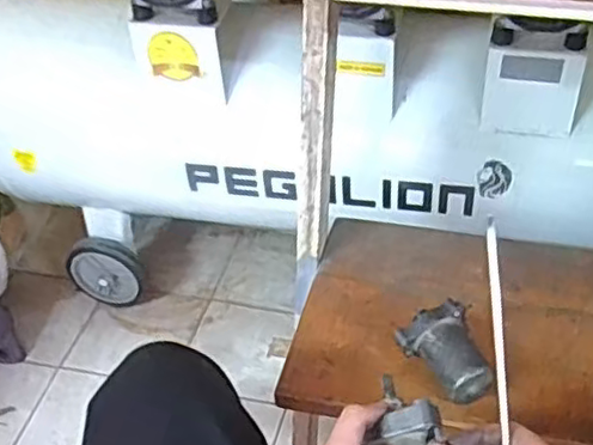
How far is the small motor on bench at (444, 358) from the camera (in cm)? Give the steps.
Endpoints: (423, 309), (467, 404)
Actual size ≈ 10.1 cm
Apparent size = sqrt((467 - 423)^2 + (404 - 309)^2) = 105 px
Focal length ≈ 750 px
Distance = focal length * actual size / apparent size = 750 * 10.1 / 105 = 72.1 cm
